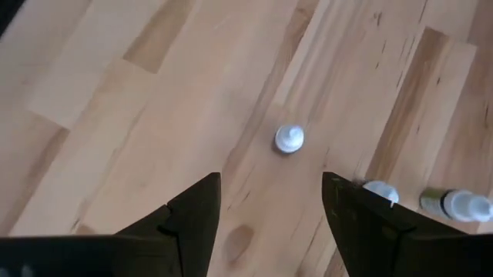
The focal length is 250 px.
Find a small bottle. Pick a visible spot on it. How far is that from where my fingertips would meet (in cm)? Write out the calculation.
Where the fingertips would meet: pixel (276, 182), depth ≈ 10.9 cm
Small bottle: pixel (464, 207), depth ≈ 15.1 cm
Forward = object depth - fingertip depth = 15.1 - 10.9 = 4.2 cm
Right of the fingertips ≈ 11.8 cm
Down from the fingertips ≈ 2.2 cm
Straight-line distance = √(forward² + right² + down²) = √(4.2² + 11.8² + 2.2²) = 12.7 cm
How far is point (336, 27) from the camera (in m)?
0.207
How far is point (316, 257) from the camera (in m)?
0.181
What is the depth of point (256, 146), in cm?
19.3
